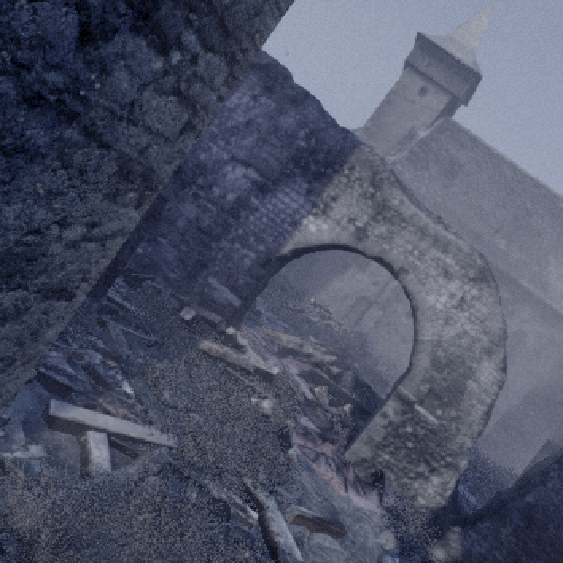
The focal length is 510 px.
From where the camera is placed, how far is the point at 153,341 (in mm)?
7157

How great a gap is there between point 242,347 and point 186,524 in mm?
4516

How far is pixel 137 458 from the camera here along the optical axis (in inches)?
177

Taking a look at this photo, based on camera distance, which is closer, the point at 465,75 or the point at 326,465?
the point at 326,465

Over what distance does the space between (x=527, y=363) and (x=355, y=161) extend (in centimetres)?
2076

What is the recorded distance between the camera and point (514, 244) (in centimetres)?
2582

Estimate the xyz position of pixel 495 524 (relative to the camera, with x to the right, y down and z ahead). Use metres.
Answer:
(2.79, 3.15, 6.37)

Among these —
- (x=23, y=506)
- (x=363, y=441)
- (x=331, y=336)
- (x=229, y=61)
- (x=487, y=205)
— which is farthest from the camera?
(x=487, y=205)

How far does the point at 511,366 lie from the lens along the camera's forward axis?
24841 millimetres

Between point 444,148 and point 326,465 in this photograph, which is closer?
point 326,465

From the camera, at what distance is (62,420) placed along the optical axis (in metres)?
4.32

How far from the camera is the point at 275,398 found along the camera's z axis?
315 inches

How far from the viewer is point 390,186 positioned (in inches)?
322

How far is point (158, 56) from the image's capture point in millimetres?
2374

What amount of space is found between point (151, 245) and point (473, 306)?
18.2ft

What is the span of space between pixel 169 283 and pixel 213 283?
32.1 inches

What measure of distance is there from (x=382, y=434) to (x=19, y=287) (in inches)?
250

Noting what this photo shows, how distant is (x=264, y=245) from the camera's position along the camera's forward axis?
8567mm

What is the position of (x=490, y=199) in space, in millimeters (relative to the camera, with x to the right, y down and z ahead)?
(11496, -4468, 27067)

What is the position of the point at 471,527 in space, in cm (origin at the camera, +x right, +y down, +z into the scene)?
(251, 322, 646)

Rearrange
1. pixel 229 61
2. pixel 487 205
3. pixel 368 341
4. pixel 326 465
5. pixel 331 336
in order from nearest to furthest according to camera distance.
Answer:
pixel 229 61 → pixel 326 465 → pixel 331 336 → pixel 368 341 → pixel 487 205

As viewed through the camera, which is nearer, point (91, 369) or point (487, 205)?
point (91, 369)

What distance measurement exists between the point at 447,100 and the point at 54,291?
29.2 metres
